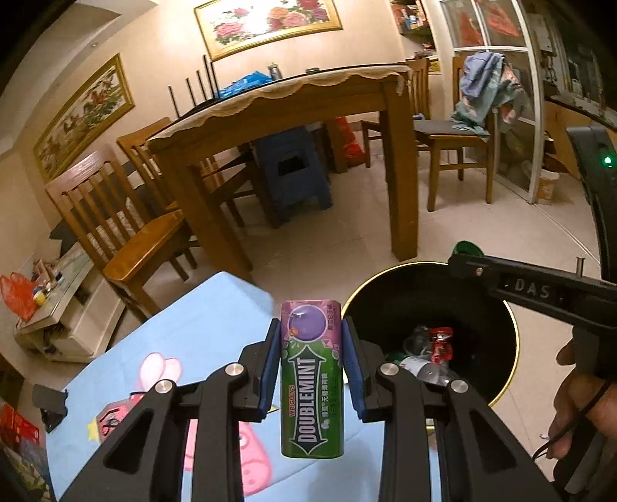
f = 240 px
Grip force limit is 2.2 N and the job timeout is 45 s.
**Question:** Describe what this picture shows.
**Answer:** A gripper holds a Doublemint container over a blue cartoon-print surface, near a dark round bin with some trash in it, in a room with a wooden table and chairs, while a hand holds another black device on the right.

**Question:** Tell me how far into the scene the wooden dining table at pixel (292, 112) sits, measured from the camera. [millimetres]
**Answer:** about 565 mm

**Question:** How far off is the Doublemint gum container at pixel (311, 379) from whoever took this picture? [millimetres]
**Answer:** about 95 mm

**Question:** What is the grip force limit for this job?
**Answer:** The grip force limit is 2.2 N.

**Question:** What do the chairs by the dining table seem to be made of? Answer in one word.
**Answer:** Wood

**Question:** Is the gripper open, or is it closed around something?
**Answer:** The gripper is closed around a green and pink container.

